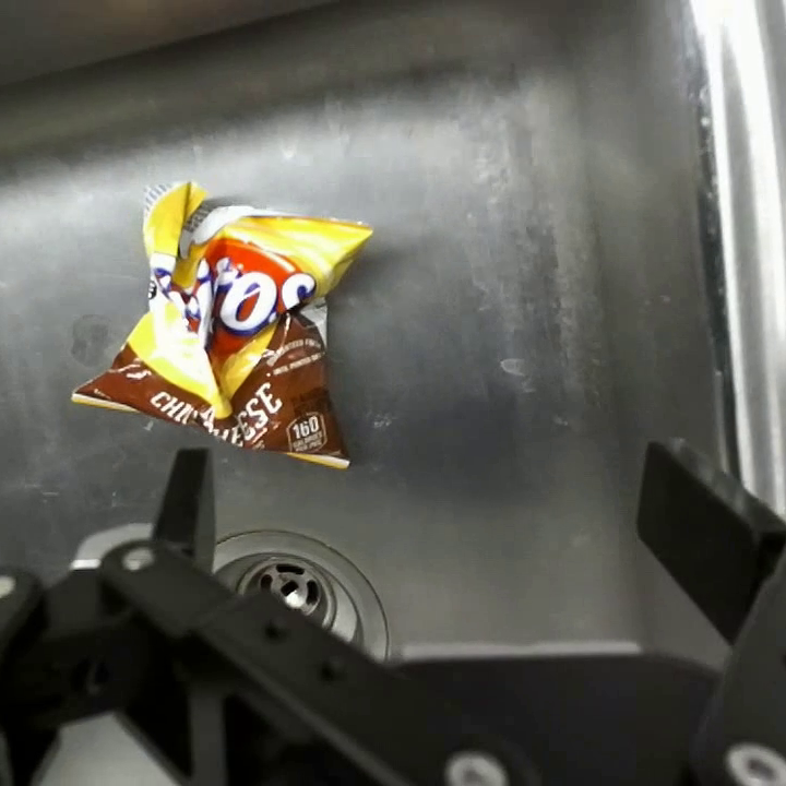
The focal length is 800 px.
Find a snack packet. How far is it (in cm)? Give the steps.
Position in the image: (218, 369)
Edges: (209, 431), (263, 210)
Apparent size = sqrt((263 - 209)^2 + (431 - 210)^2) = 228 px
Actual size: about 9.4 cm
Depth = focal length * actual size / apparent size = 800 * 9.4 / 228 = 33.0 cm
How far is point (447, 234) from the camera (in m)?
0.345
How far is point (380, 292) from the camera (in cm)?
35.5
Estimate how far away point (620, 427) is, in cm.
34.6
